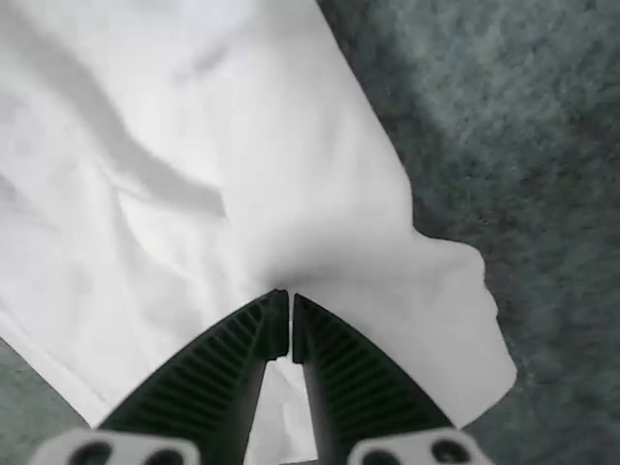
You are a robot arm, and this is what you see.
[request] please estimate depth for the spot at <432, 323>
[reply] 5.8 in
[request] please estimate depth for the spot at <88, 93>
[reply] 4.9 in
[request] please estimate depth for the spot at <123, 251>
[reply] 5.6 in
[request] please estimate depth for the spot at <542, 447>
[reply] 7.4 in
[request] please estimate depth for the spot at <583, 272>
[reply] 5.7 in
